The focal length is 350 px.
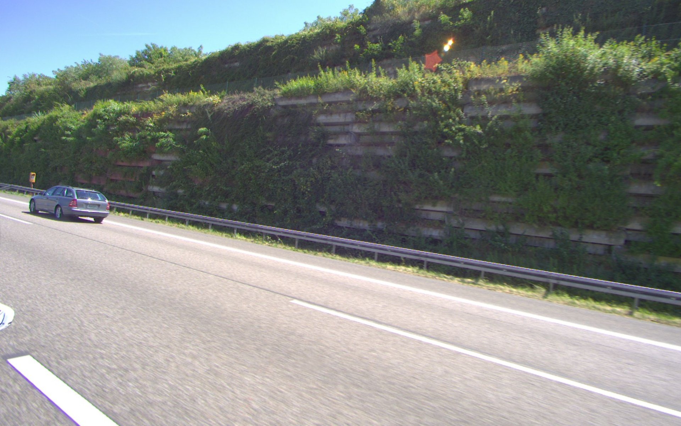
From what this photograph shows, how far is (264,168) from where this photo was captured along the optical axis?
811 inches

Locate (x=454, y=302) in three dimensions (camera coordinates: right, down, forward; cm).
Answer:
(263, 179, 816)

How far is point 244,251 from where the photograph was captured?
1274cm

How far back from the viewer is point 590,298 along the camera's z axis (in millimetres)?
11462

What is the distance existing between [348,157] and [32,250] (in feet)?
43.6

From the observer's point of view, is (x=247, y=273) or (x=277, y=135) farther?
(x=277, y=135)

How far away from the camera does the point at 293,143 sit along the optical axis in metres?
20.7

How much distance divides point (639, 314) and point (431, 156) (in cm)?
935

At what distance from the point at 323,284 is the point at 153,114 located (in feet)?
91.2

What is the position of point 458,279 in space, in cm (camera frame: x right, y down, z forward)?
(387, 184, 1166)

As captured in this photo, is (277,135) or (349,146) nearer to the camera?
(349,146)

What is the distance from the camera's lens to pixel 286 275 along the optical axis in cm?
888

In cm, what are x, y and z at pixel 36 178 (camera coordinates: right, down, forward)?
(-3288, -455, 3763)

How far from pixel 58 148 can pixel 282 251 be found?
1425 inches

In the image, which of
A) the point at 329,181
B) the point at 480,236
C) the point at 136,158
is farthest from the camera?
the point at 136,158

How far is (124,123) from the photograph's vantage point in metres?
30.8

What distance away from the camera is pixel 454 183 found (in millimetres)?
15403

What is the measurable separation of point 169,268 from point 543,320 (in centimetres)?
835

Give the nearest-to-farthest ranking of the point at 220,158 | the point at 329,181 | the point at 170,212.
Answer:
the point at 329,181 < the point at 170,212 < the point at 220,158

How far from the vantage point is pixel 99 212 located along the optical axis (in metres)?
14.4

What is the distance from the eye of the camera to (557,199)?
529 inches

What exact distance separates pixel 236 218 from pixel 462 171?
13333 millimetres

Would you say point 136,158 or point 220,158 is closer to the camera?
point 220,158
